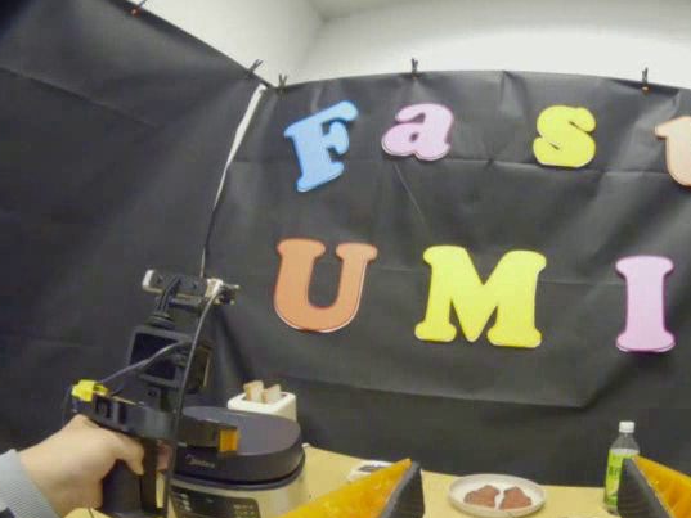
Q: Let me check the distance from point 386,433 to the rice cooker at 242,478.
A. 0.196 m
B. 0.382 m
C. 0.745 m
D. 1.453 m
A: C
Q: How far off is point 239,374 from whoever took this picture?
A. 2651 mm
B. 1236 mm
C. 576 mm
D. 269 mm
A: B
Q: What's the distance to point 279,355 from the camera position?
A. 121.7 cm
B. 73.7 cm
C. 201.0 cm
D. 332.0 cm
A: A
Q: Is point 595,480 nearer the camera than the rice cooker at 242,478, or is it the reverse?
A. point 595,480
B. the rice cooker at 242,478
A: B
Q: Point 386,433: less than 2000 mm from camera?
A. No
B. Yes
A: B
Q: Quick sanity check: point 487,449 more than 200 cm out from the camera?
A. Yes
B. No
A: B
